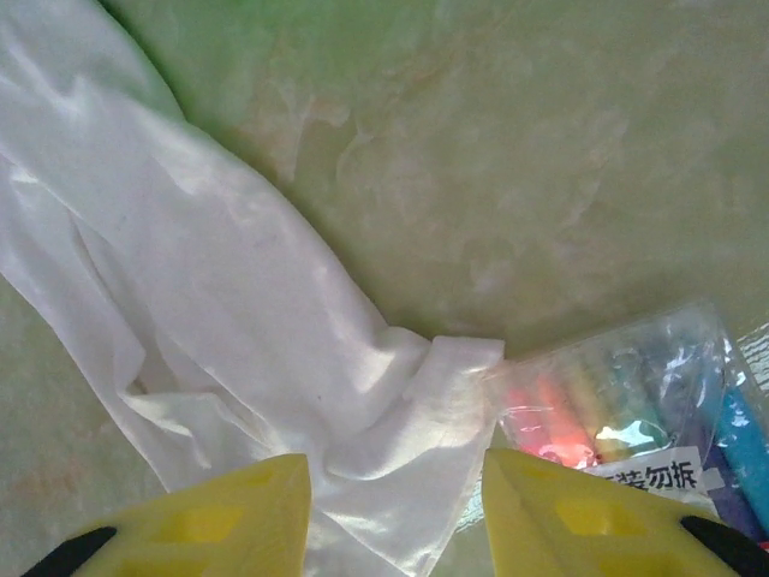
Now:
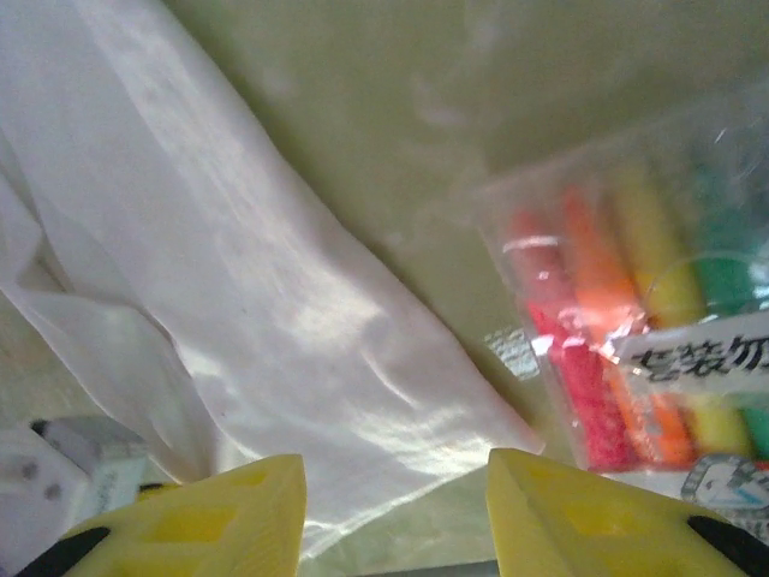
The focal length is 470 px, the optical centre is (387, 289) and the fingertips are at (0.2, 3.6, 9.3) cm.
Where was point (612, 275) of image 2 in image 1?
[571, 429]
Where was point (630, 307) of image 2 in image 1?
[584, 449]
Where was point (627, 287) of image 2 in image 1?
[581, 437]
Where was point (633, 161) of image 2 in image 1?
[575, 362]
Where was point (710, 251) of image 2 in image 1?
[627, 416]
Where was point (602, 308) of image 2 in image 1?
[568, 449]
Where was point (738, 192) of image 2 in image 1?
[635, 383]
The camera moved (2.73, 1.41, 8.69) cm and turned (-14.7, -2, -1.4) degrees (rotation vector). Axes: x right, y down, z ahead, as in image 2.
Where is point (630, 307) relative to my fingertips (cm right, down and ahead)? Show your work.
Same point in image 1: (584, 449)
Lens distortion: small
Without the rotation = (584, 449) rotated by (14.7, 2, 1.4) degrees = (590, 329)
Parallax in x = 590 - 630 = -40 px
Pixels from centre = 590 - 387 = 203 px
Depth = (focal length * move right - pixels from centre * move ahead) / parallax = (470 * 2.73 - 203 * 8.69) / (-40) = (1283.1 - 1764.07) / (-40) = -480.97 / (-40) = 12.0 cm
Right of the camera = (x - centre x) * depth / focal length = (630 - 387) * 12.0 / 470 = 6.2 cm
Down from the camera = (y - centre y) * depth / focal length = (307 - 289) * 12.0 / 470 = 0.5 cm
Offset = (right, down, depth) - fingertips = (6.2, 0.5, 12.0) - (0.2, 3.6, 9.3) = (6.0, -3.1, 2.7) cm
Between the fingers? no
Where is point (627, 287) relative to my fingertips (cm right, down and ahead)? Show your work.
Same point in image 1: (581, 437)
Lens distortion: small
Without the rotation = (581, 437) rotated by (14.7, 2, 1.4) degrees = (589, 318)
Parallax in x = 589 - 627 = -38 px
Pixels from centre = 589 - 387 = 202 px
Depth = (focal length * move right - pixels from centre * move ahead) / parallax = (470 * 2.73 - 202 * 8.69) / (-38) = (1283.1 - 1755.38) / (-38) = -472.28 / (-38) = 12.4 cm
Right of the camera = (x - centre x) * depth / focal length = (627 - 387) * 12.4 / 470 = 6.3 cm
Down from the camera = (y - centre y) * depth / focal length = (287 - 289) * 12.4 / 470 = -0.1 cm
Offset = (right, down, depth) - fingertips = (6.3, -0.1, 12.4) - (0.2, 3.6, 9.3) = (6.1, -3.7, 3.1) cm
Between the fingers? no
